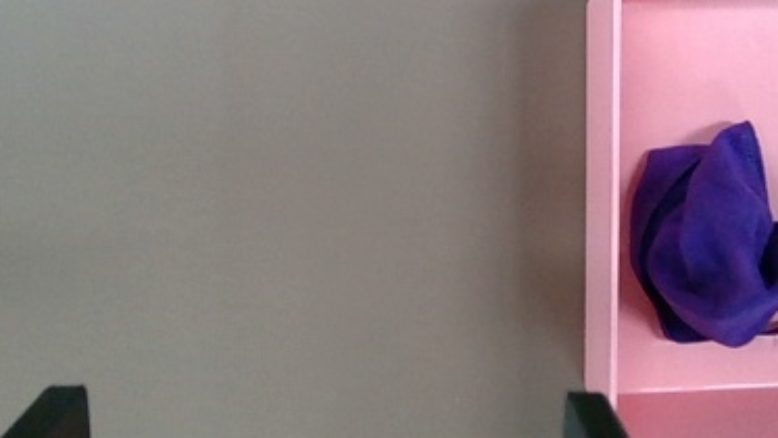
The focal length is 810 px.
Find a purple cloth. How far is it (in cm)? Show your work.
Pixel: (714, 263)
Opposite edges: (697, 145), (757, 334)
Size in the image = sqrt((757 - 697)^2 + (334 - 145)^2) = 198 px
Real size: about 13.1 cm
Distance = focal length * real size / size in the image = 810 * 13.1 / 198 = 53.6 cm
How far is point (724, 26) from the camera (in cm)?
56.4
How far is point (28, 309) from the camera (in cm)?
59.4
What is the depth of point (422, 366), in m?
0.603
